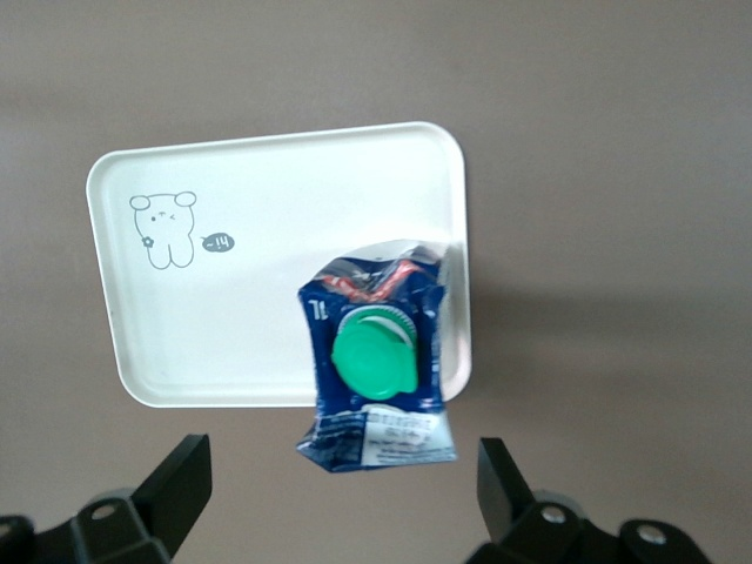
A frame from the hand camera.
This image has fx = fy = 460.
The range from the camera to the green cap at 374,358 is 17 centimetres.
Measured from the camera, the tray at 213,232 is 38 centimetres away.
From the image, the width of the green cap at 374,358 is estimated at 3 centimetres.
